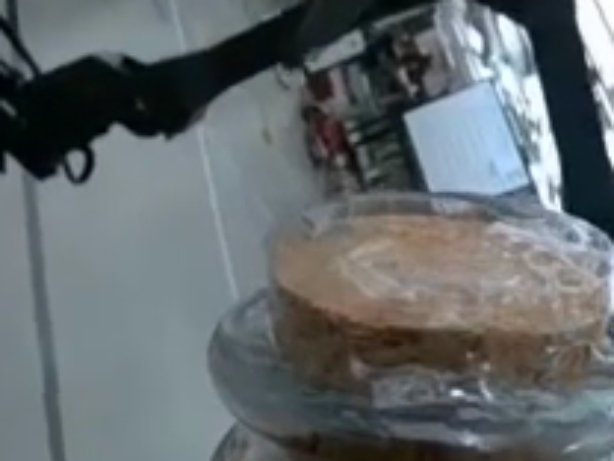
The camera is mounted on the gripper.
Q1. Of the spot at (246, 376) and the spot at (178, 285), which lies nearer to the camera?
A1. spot at (246, 376)

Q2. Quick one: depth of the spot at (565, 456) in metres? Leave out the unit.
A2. 0.07

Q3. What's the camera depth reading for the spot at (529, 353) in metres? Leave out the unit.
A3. 0.07

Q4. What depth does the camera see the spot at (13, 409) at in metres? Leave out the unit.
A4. 2.41

